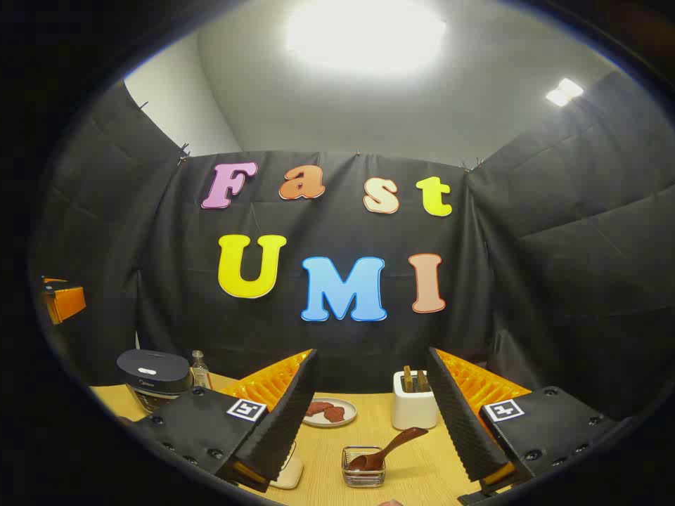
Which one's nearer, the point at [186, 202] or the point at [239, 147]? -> The point at [186, 202] sits closer.
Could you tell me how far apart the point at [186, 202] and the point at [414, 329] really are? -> Roughly 134.2 cm.
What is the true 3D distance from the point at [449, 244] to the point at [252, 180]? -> Looks like 106.6 cm.
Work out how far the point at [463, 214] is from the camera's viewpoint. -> 104.6 cm or so.
